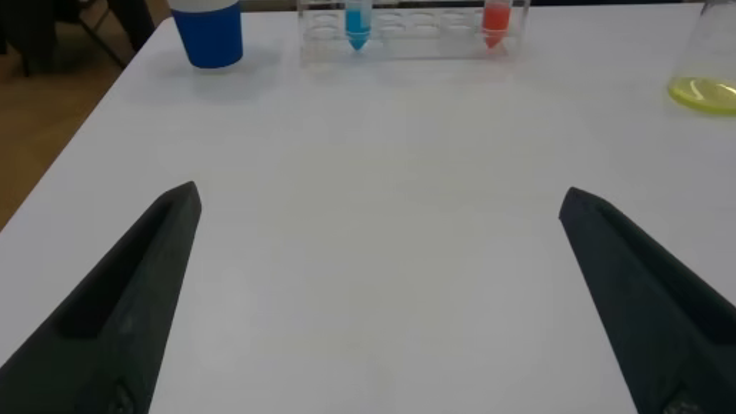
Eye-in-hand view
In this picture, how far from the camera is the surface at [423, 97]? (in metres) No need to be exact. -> About 0.46 metres.
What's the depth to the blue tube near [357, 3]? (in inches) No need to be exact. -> It's 19 inches away.
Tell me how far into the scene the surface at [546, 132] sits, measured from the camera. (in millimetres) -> The surface at [546, 132] sits about 415 millimetres away.
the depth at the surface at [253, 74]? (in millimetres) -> Looks like 488 millimetres.
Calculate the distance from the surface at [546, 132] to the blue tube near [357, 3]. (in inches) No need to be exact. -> 9 inches or so.
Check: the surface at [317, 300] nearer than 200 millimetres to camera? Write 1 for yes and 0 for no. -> 0
